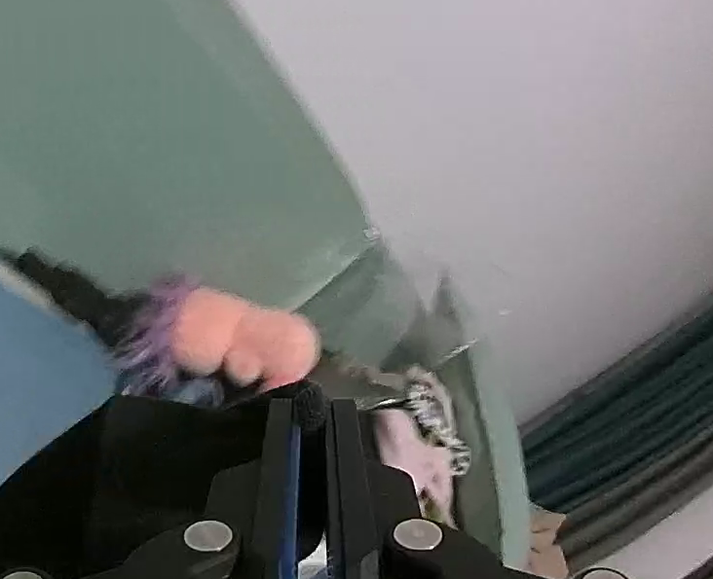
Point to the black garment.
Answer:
(122, 488)

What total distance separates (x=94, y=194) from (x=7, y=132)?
0.439 ft

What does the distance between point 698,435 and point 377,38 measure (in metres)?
1.87

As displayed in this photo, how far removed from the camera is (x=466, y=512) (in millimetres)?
863

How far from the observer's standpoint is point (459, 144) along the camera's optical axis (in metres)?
0.90

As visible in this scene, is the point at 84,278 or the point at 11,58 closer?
the point at 11,58

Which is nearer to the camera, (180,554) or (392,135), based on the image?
(180,554)

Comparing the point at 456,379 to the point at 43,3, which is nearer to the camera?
the point at 43,3

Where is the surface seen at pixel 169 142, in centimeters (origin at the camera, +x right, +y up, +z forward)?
(-21.1, 16.6, 64.3)

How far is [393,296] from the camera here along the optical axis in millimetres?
1043

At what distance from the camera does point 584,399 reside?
6.468ft

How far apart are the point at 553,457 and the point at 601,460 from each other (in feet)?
0.58

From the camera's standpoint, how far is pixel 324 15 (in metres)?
0.64

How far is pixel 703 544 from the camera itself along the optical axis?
1799 millimetres

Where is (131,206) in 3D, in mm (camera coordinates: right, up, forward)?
(-266, 97, 671)

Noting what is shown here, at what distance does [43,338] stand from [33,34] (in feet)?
1.01

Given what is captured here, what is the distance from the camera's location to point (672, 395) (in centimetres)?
190.5

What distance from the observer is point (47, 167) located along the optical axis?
1.896ft
